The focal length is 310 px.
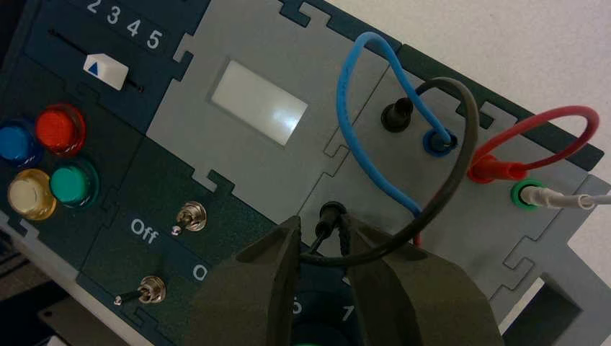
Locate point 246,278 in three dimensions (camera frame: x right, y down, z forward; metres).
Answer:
(-0.014, 0.027, 0.078)

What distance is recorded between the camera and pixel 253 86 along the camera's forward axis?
16.0 cm

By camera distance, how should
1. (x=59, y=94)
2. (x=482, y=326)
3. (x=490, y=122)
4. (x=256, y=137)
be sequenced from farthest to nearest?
1. (x=59, y=94)
2. (x=256, y=137)
3. (x=490, y=122)
4. (x=482, y=326)

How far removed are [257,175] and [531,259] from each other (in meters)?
0.136

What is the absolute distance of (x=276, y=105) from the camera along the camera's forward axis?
0.158m

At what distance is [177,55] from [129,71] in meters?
0.032

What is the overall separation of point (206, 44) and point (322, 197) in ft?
0.336

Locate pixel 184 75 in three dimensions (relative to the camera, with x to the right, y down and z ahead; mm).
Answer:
(-64, -55, 167)

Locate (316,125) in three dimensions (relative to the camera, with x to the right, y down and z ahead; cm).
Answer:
(0.8, -2.5, 15.5)

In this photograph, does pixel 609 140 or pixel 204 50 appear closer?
pixel 204 50

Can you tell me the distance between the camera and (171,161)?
173 millimetres

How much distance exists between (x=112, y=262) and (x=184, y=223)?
2.50 inches

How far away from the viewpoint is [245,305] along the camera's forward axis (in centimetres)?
7.0

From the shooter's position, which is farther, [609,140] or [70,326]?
[70,326]

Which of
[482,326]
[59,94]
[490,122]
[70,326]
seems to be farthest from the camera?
[70,326]

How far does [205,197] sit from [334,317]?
0.095 metres

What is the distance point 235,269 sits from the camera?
0.083m

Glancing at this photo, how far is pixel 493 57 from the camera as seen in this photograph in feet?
0.691

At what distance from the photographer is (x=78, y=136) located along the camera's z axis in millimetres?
182

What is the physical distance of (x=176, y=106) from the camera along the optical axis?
0.558 feet

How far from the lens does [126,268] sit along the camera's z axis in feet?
0.607

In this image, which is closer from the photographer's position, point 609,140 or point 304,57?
point 304,57

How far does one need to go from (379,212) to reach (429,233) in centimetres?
2.6
